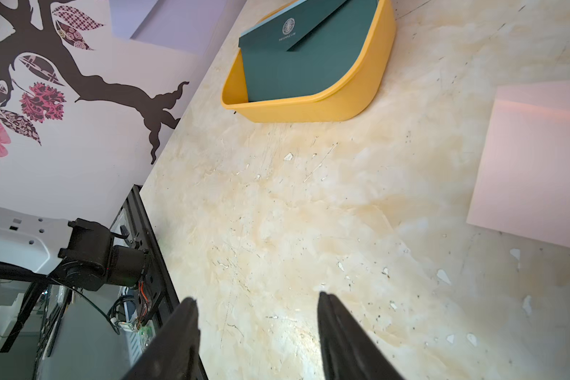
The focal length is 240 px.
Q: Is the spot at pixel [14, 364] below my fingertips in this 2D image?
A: yes
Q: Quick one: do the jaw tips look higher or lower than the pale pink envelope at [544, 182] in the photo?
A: lower
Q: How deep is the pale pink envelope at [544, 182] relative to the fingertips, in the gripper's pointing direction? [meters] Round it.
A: 0.08
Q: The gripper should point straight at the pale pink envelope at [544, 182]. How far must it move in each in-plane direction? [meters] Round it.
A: 0.19 right, 0.01 up
